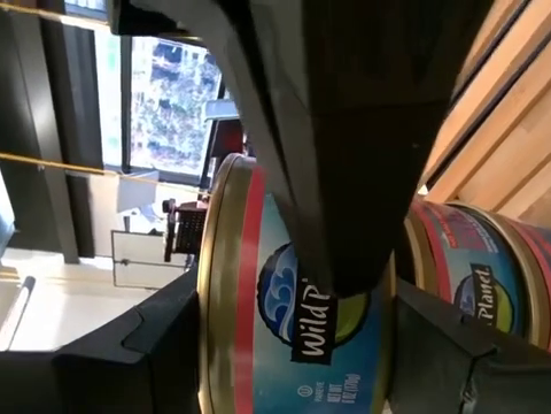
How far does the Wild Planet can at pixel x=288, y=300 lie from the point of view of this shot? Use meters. 0.08
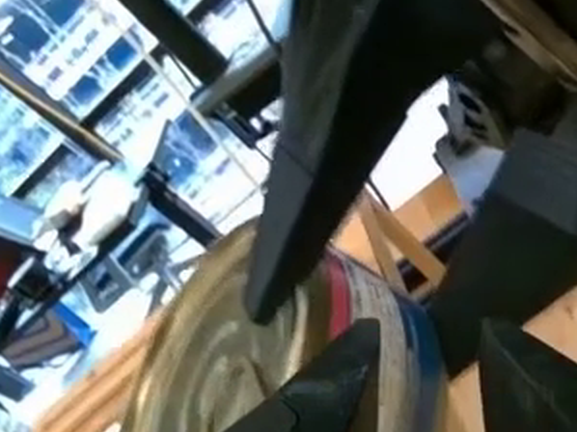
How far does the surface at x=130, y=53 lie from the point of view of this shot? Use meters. 3.03
